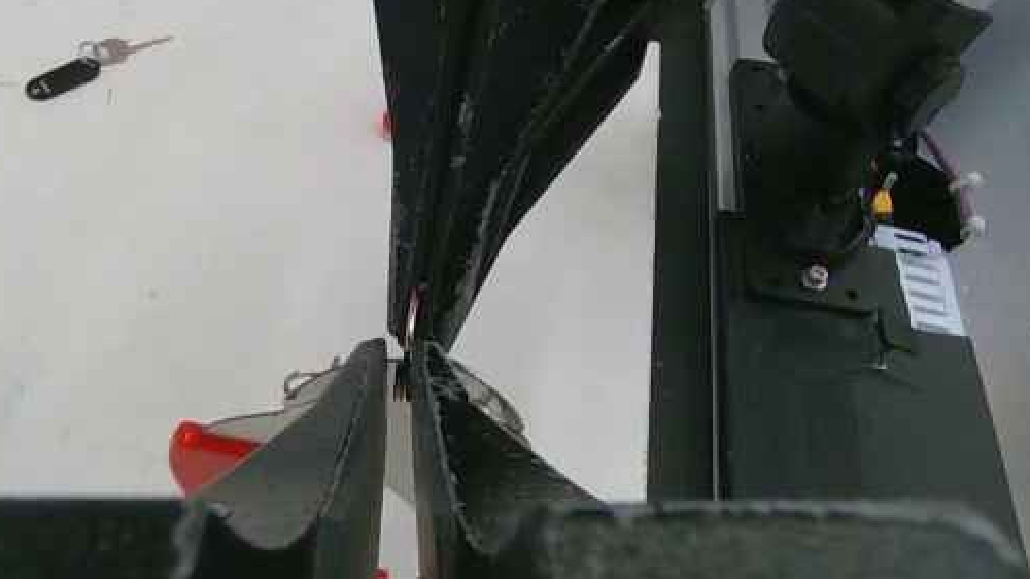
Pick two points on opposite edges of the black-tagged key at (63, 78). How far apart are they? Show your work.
Actual size: about 4.7 cm
Edges: (27, 95), (97, 64)
Apparent size = sqrt((97 - 27)^2 + (95 - 64)^2) = 77 px
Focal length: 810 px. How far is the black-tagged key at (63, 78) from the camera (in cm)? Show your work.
Distance from the camera = focal length * actual size / apparent size = 810 * 4.7 / 77 = 49.4 cm
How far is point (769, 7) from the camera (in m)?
0.596
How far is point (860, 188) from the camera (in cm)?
45.7
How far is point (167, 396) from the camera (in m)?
0.385
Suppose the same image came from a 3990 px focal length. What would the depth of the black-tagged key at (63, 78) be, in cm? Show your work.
Distance from the camera = focal length * actual size / apparent size = 3990 * 4.7 / 77 = 243.5 cm
